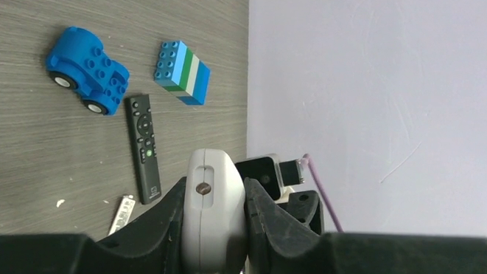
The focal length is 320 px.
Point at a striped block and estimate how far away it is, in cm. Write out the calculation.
Pixel: (181, 73)
Opposite edges: (177, 98), (187, 47)
Apparent size = sqrt((187 - 177)^2 + (98 - 47)^2) = 52 px
Physical size ≈ 7.8 cm
Distance = focal length * physical size / apparent size = 320 * 7.8 / 52 = 48.0 cm
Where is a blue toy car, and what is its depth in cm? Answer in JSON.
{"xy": [84, 71], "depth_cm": 31.8}
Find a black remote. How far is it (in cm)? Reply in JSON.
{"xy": [138, 103], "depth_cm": 42.2}
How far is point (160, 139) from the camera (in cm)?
48.8
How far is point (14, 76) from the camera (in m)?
0.292
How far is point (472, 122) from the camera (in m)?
0.610
